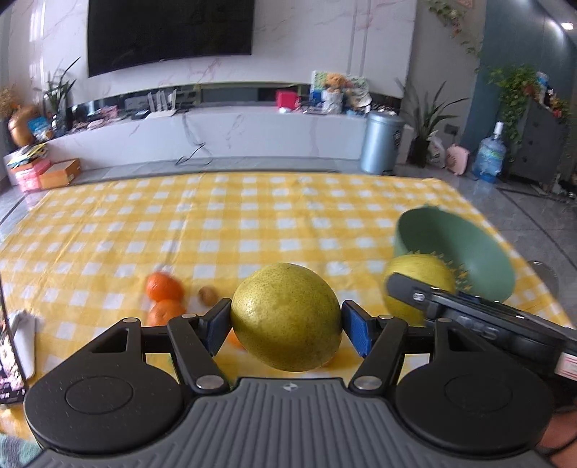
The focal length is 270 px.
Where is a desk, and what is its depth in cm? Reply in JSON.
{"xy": [252, 223], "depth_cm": 45.8}
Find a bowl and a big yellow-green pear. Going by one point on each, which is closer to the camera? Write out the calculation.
Bowl: pixel (454, 252), depth ≈ 39.8 cm
Big yellow-green pear: pixel (286, 317), depth ≈ 12.1 cm
Compare the depths: 12.1 < 39.8
Closer: big yellow-green pear
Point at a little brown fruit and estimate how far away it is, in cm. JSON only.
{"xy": [208, 295], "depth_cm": 30.9}
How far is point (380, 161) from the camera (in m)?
1.629
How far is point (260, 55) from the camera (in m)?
1.532
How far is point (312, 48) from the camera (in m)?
1.536
